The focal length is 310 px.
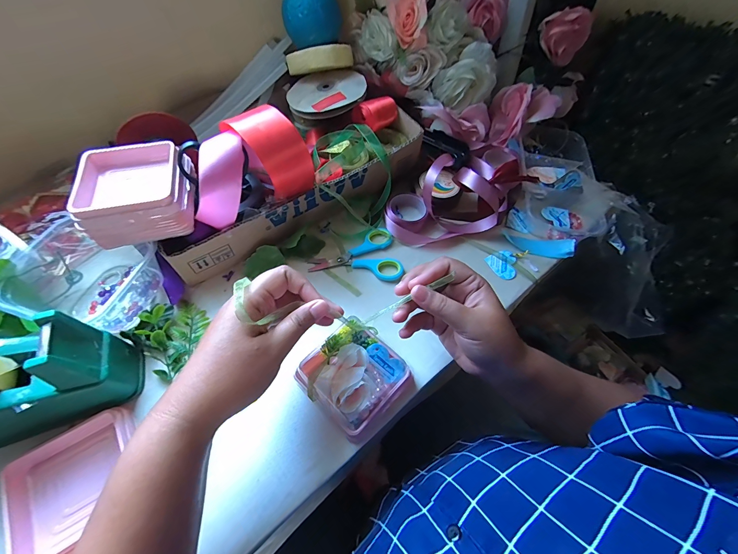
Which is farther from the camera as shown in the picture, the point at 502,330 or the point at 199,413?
the point at 502,330

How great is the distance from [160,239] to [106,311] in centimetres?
10.8

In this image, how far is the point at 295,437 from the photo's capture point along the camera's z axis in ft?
1.02

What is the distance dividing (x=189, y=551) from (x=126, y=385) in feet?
0.52

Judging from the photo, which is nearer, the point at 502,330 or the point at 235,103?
the point at 502,330

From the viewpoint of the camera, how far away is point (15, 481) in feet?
0.84

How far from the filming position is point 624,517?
190 millimetres

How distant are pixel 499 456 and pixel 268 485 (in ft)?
0.68

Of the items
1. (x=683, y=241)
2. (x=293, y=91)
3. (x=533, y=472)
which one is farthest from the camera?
(x=683, y=241)

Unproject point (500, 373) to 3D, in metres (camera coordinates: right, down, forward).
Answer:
(0.116, 0.085, 0.276)

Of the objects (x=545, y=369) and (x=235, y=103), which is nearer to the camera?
(x=545, y=369)

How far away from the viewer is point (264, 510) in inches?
10.82

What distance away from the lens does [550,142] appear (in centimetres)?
52.9

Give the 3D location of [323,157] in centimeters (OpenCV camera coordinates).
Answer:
(-6.1, -16.3, 42.5)

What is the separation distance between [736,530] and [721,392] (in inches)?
42.72

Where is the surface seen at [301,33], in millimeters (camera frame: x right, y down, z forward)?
(-96, -347, 447)

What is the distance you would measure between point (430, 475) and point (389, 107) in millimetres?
455

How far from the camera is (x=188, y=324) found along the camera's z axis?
338 millimetres

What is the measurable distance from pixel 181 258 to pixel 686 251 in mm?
1006

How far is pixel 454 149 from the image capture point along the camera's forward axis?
1.648 ft

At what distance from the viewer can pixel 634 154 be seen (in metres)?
0.80

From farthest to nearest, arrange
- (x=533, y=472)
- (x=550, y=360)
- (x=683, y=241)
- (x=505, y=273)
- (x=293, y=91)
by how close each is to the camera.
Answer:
(x=683, y=241)
(x=293, y=91)
(x=505, y=273)
(x=550, y=360)
(x=533, y=472)

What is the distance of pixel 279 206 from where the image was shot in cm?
36.2
